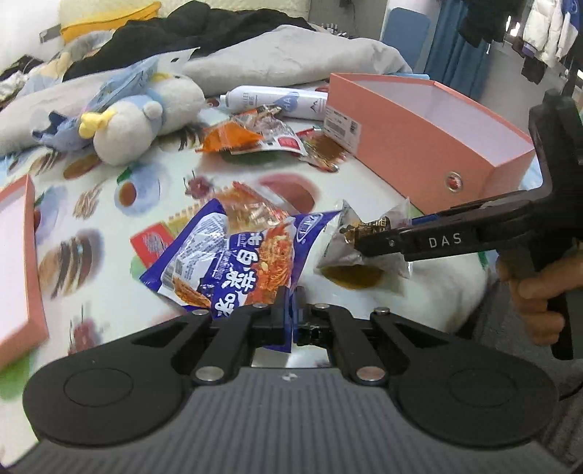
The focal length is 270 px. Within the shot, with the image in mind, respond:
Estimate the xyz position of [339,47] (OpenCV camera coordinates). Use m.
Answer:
(0.150, -0.566, 0.710)

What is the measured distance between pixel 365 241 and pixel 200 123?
40.2 cm

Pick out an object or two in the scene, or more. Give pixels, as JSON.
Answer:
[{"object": "blue noodle packet", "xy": [233, 263]}]

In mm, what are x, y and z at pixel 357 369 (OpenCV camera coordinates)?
(17, 36, 61)

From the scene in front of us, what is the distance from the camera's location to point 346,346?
7.3 cm

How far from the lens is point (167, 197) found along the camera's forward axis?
0.324 meters

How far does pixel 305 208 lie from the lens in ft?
1.087

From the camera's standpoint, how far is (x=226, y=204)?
308 millimetres

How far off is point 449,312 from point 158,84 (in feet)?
1.722

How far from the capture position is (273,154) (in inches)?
16.06

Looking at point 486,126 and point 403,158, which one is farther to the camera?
point 486,126

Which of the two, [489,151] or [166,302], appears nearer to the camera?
[166,302]

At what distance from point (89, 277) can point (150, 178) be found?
0.174 meters

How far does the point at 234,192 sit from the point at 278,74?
0.417 meters

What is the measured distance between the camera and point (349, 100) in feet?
1.278

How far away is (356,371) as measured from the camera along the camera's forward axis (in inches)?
2.36

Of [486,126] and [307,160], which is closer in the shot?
[307,160]

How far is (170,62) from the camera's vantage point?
0.389 meters
